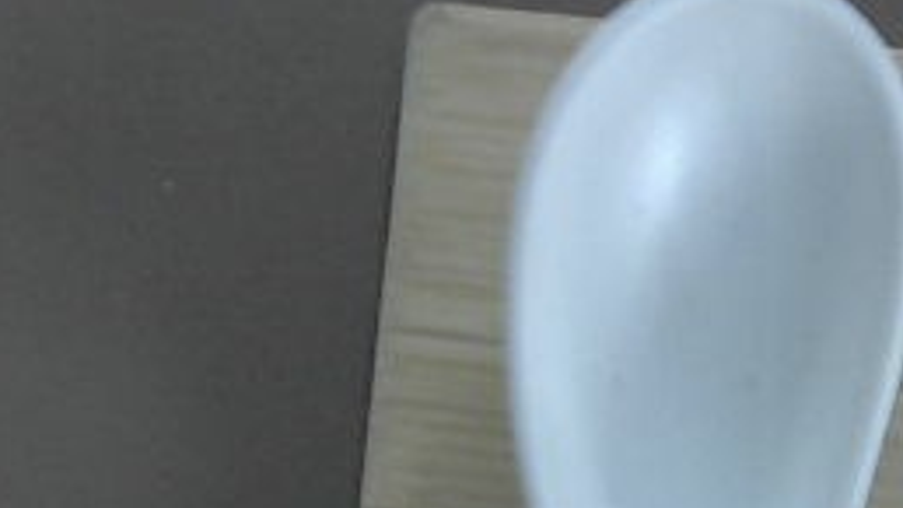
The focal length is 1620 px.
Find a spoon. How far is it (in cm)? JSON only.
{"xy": [722, 204], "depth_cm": 16.1}
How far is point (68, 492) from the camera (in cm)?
22.0
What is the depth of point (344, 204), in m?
0.219
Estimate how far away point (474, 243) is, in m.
0.201
